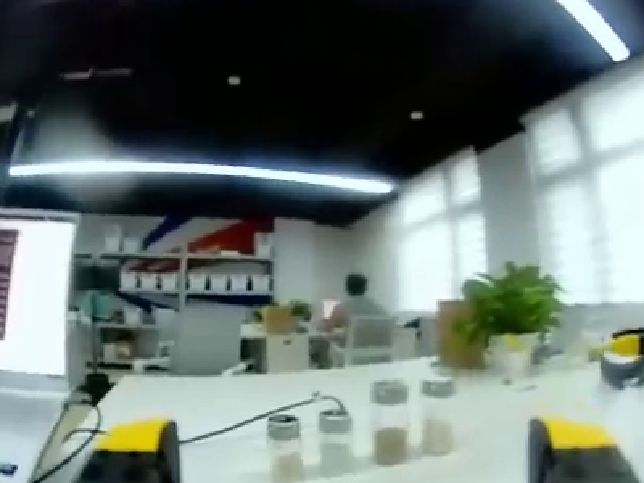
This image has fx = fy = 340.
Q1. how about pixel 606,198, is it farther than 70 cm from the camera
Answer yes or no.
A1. Yes

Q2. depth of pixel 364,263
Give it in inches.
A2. 214.9

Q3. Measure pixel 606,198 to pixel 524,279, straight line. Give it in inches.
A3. 69.1

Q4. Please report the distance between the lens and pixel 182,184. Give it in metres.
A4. 4.729

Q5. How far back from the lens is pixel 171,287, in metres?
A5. 4.778

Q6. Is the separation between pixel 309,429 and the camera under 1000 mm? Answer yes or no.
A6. Yes

